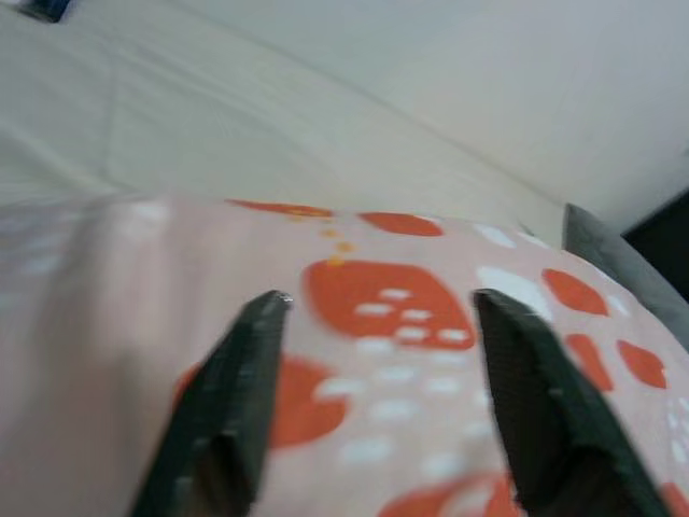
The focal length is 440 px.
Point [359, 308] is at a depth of 19.4cm.
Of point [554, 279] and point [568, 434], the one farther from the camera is point [554, 279].
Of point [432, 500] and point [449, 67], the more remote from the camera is point [449, 67].
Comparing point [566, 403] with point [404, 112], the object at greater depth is point [404, 112].
